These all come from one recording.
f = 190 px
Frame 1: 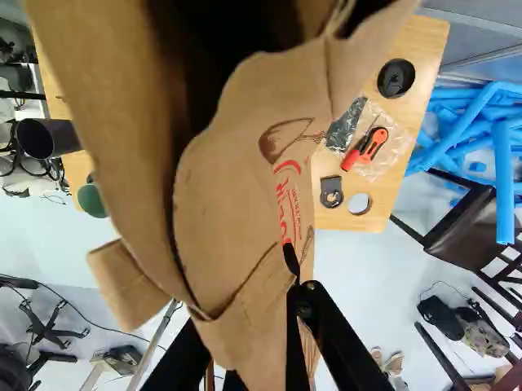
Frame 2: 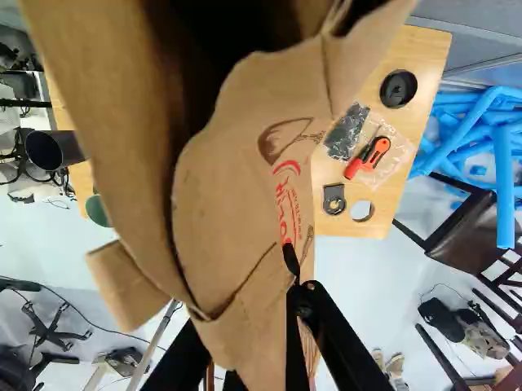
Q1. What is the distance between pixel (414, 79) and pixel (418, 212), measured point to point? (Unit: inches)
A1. 45.8 in

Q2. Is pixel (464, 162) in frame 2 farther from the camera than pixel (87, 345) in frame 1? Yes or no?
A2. no

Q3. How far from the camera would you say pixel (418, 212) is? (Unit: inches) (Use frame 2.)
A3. 52.9 in

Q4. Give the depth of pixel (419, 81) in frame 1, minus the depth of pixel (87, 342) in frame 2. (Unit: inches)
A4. -54.1 in

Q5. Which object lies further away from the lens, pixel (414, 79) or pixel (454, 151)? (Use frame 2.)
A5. pixel (454, 151)

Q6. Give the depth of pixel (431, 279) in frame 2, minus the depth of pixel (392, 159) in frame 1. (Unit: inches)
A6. 38.9 in

